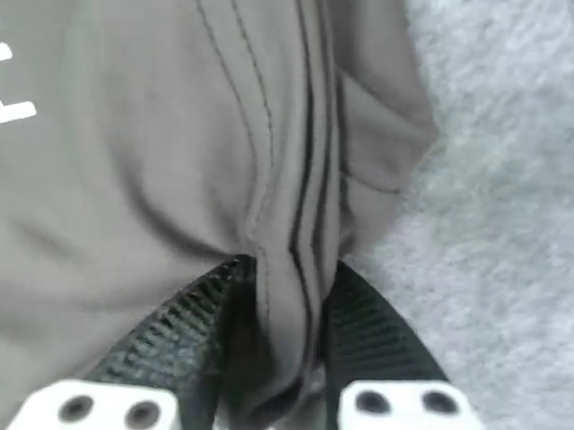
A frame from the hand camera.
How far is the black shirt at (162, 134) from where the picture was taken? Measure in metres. 0.109 m
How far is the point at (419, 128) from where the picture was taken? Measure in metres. 0.096 m
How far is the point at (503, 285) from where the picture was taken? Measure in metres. 0.119 m
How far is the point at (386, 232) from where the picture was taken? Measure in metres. 0.112 m
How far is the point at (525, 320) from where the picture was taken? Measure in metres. 0.125 m
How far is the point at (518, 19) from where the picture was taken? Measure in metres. 0.087 m
